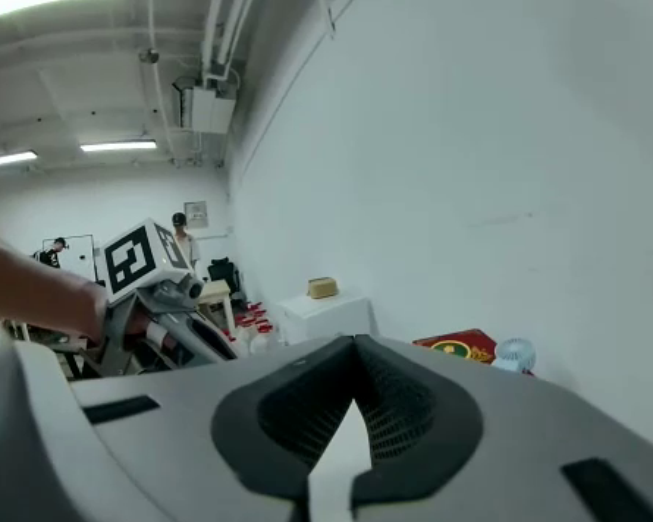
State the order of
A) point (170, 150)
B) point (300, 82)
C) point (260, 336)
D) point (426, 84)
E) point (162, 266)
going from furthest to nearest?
point (170, 150), point (260, 336), point (300, 82), point (426, 84), point (162, 266)

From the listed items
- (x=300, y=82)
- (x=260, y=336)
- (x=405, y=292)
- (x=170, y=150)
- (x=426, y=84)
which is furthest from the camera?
(x=170, y=150)

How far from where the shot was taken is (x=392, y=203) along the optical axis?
28.38 inches

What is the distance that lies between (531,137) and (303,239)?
50.14 inches

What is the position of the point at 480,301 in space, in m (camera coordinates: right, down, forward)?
(0.401, 0.119, 0.505)

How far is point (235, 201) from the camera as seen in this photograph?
3868 millimetres

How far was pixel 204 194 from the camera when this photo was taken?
15.374 feet

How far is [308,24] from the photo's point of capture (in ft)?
3.22

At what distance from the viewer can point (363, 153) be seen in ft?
2.62

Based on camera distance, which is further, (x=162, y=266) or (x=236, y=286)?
(x=236, y=286)

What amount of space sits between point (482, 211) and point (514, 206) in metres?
0.08

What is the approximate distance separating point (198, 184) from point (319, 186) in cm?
472.1

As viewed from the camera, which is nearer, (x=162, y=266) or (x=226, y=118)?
(x=162, y=266)

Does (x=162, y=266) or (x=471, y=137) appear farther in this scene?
(x=471, y=137)

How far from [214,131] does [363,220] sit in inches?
133.74

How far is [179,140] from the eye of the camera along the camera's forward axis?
3409 millimetres

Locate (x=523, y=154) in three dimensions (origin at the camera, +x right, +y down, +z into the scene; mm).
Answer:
(430, -222, 336)

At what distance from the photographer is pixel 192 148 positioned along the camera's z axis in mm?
3872

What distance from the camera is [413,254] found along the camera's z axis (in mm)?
684

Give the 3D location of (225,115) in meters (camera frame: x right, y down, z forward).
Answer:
(-1.483, -1.975, 2.591)

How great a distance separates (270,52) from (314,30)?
111.9 cm

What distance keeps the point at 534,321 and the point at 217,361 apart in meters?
0.61

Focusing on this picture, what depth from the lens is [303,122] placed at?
1.21 m
